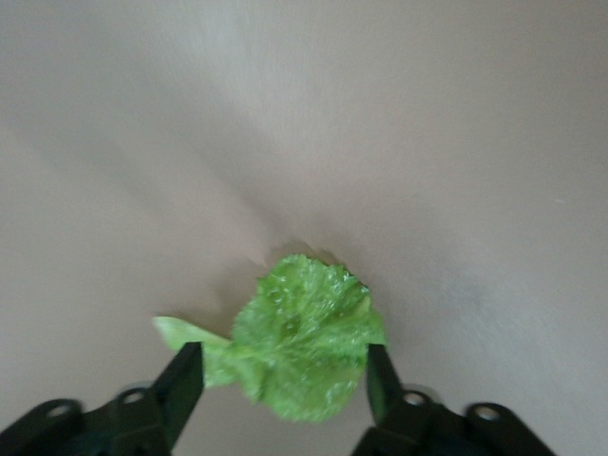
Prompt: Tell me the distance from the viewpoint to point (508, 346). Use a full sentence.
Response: The depth of point (508, 346) is 10.8 inches.

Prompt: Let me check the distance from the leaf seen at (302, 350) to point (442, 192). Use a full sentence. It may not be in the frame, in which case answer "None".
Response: The straight-line distance between the leaf seen at (302, 350) and point (442, 192) is 5.9 inches.

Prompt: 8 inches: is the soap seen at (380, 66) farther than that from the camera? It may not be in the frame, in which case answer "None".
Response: None

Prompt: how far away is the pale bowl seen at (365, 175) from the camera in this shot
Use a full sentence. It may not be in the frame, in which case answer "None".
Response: None

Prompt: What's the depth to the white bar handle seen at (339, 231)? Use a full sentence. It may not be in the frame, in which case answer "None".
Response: None

